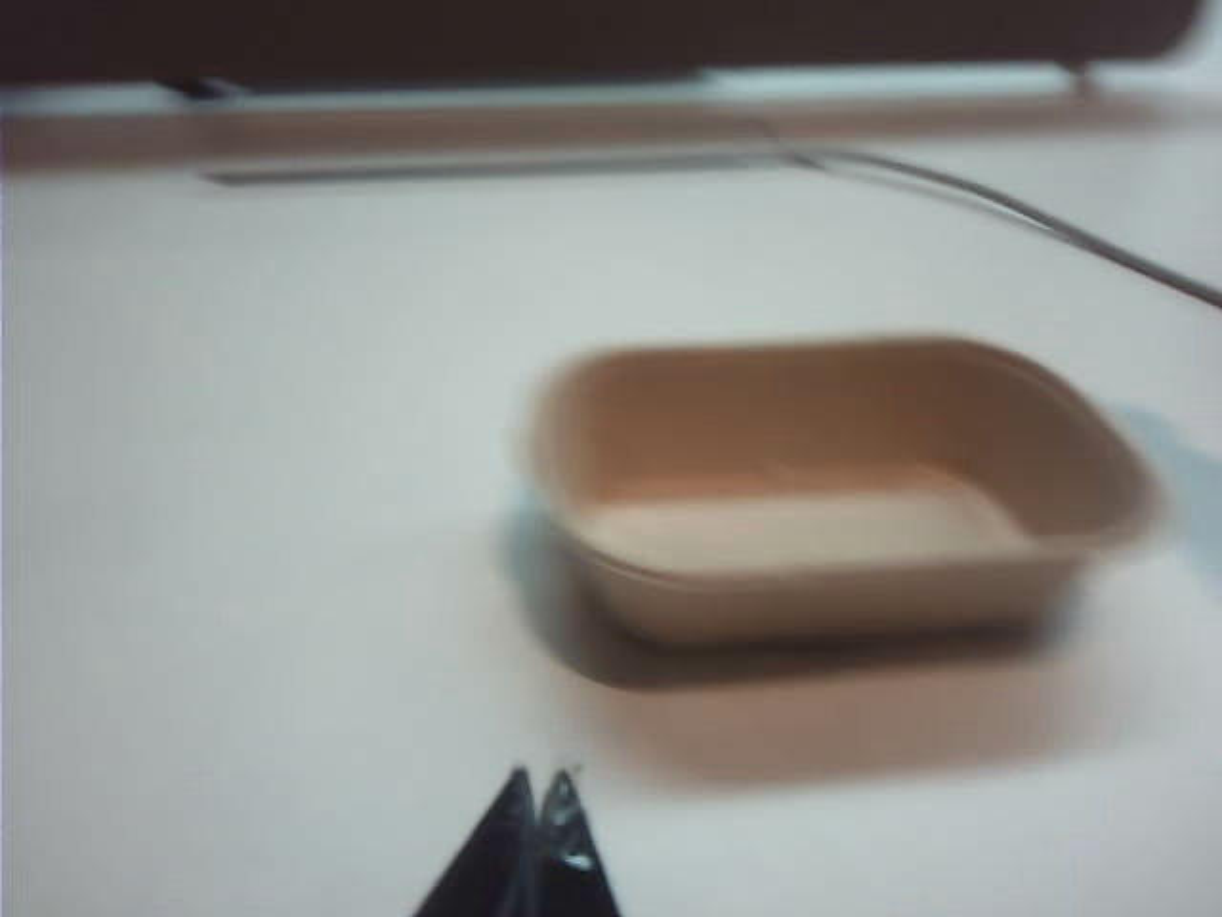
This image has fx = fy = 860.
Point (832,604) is 28 mm above the table.
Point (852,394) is 33 mm above the table.
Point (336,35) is 48 mm above the table.
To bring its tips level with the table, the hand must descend 120 mm.
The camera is 210 mm above the table.
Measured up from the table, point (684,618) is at 25 mm.
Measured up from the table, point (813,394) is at 33 mm.
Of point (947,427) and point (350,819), point (947,427) is higher.
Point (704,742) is 0 mm above the table.
